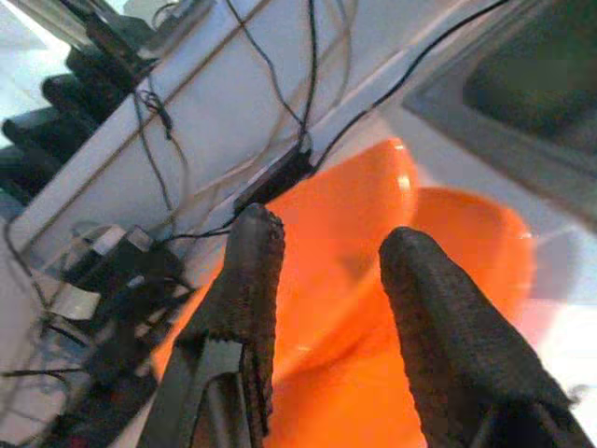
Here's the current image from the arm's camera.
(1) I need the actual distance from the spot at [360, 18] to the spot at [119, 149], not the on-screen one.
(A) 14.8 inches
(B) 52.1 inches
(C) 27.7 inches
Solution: A
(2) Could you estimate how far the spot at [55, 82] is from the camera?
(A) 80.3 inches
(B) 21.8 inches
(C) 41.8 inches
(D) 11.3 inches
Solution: B
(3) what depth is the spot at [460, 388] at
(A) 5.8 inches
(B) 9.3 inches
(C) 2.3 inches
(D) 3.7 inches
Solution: C
